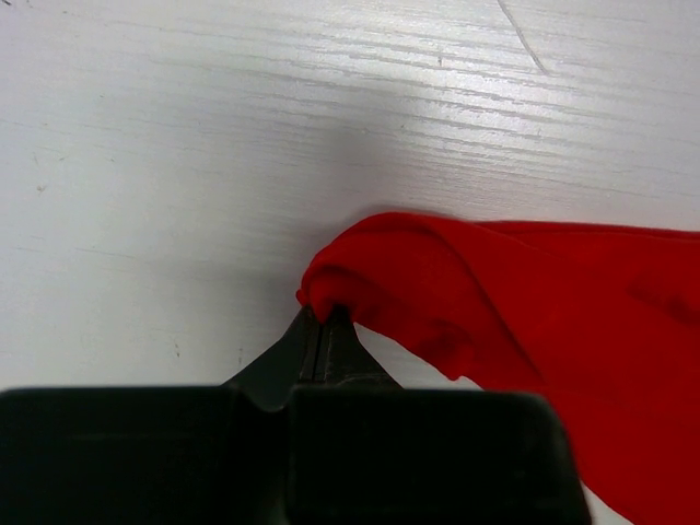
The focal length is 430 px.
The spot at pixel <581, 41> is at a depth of 4.8in.
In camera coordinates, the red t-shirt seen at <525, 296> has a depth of 5.6in.
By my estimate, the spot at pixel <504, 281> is 5.5in from the camera.
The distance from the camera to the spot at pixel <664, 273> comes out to 5.4in.
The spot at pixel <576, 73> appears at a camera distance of 5.0in.
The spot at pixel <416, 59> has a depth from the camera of 5.0in.
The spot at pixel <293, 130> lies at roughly 5.4in from the camera.
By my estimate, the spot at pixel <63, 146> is 5.6in from the camera.
